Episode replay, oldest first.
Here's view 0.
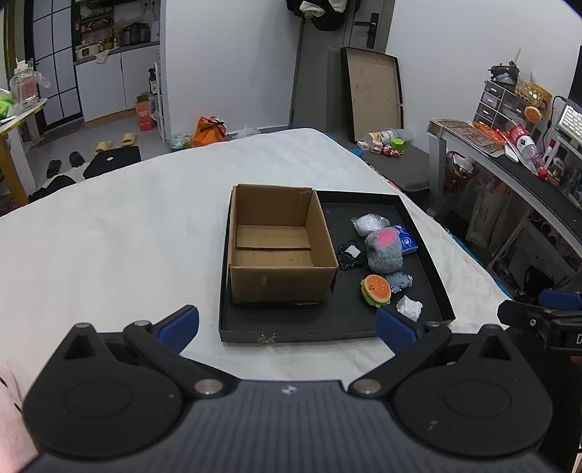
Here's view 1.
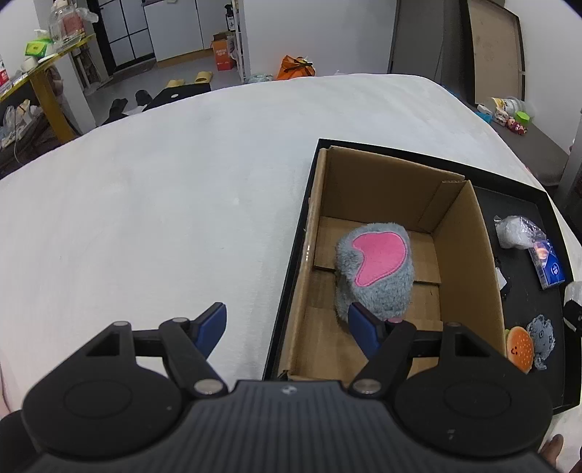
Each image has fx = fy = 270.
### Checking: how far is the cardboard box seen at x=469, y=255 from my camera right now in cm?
19.7 cm

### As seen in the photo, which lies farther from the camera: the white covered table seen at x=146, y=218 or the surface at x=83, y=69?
the surface at x=83, y=69

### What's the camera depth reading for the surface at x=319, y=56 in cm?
126.5 cm

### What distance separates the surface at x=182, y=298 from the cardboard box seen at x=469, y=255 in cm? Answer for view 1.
28.1 cm

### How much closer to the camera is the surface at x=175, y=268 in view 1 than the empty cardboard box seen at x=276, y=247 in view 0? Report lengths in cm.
20.8 cm

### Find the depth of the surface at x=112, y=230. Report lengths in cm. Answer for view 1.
32.5 cm

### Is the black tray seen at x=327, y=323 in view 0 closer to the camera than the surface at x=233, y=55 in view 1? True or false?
true

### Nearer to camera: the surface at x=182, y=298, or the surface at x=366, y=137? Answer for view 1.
the surface at x=182, y=298

